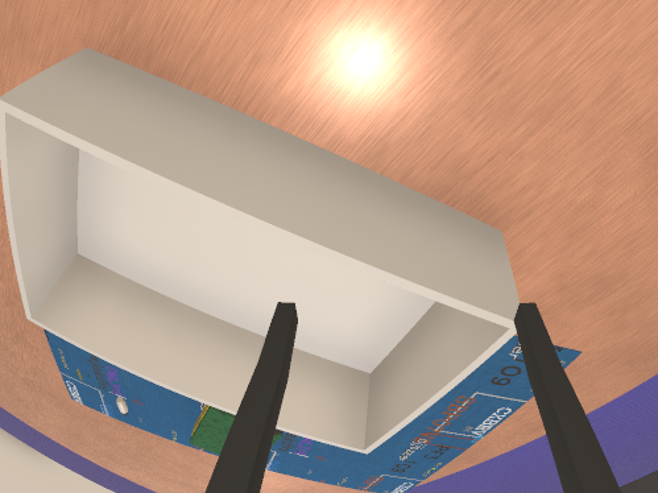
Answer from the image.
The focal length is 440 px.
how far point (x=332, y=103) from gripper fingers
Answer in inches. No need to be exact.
4 inches

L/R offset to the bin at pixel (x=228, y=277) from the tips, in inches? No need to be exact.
left: 4 inches

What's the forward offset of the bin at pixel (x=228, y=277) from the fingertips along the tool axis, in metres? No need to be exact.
0.09 metres

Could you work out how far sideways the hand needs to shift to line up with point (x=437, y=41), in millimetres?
right: 14 millimetres

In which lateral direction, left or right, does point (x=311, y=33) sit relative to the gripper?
left

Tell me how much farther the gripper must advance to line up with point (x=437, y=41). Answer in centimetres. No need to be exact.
9 centimetres

